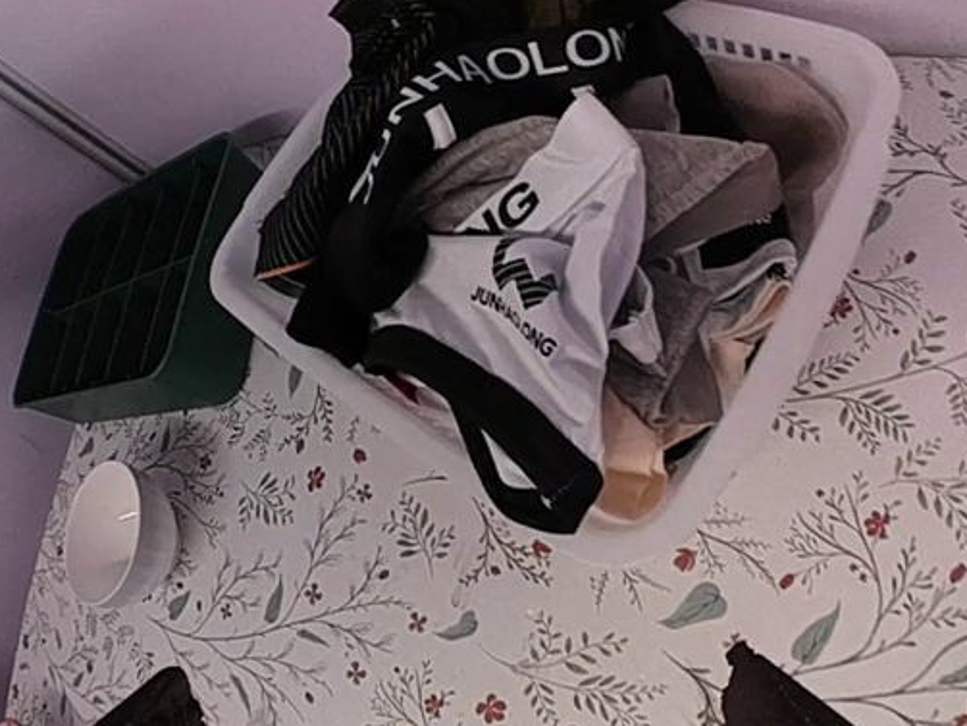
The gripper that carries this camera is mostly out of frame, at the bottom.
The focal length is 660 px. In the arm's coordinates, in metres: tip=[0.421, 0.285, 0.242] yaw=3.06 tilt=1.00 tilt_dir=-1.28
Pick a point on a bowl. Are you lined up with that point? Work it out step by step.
Bowl: pixel (139, 528)
Spot straight below the gripper: (708, 664)
Error right in the image ≈ -0.356 m
Error up in the image ≈ 0.097 m
Image right, in the arm's axes = (cos(yaw), sin(yaw)) = (cos(3.06), sin(3.06)) = (-0.997, 0.082)
Image up, in the arm's axes = (-sin(yaw), cos(yaw)) = (-0.082, -0.997)
Move = error right · image right + error up · image up = -0.356 · (-0.997, 0.082) + 0.097 · (-0.082, -0.997) = (0.347, -0.126) m
Goal = tip + move = (0.421, 0.285) + (0.347, -0.126) = (0.768, 0.159) m
Distance to move = √(0.347² + (-0.126)²) = 0.369 m
Lined up (within 0.02 m)? 0.369 ≥ 0.02, so no
